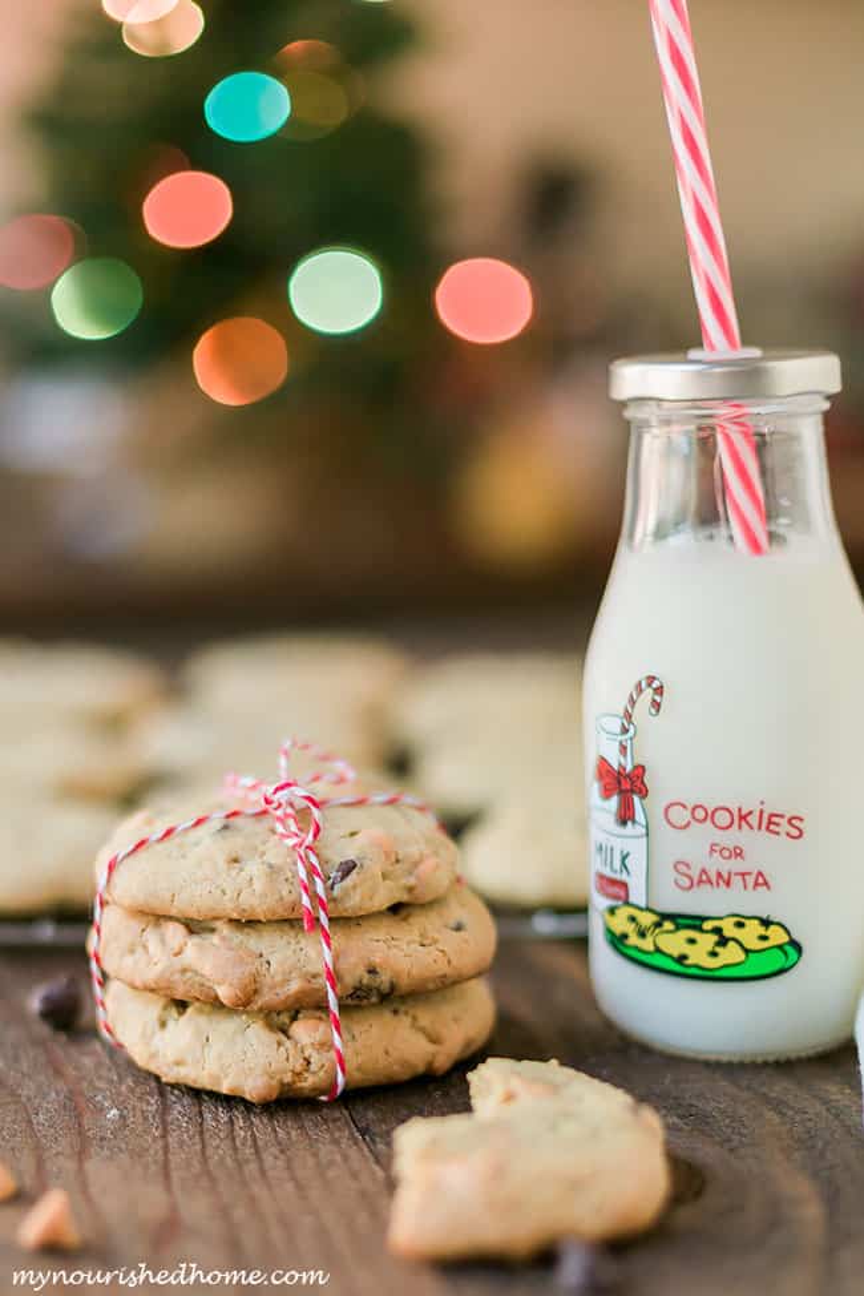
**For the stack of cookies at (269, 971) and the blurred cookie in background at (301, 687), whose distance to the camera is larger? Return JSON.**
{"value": "blurred cookie in background"}

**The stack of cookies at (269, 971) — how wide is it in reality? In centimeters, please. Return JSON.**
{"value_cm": 7.6}

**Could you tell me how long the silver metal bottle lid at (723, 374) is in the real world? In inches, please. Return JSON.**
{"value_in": 1.7}

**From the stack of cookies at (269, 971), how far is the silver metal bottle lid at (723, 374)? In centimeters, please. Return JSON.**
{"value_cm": 14.4}

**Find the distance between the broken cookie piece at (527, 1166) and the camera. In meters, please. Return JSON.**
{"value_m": 0.375}

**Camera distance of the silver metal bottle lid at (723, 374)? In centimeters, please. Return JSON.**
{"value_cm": 42.3}

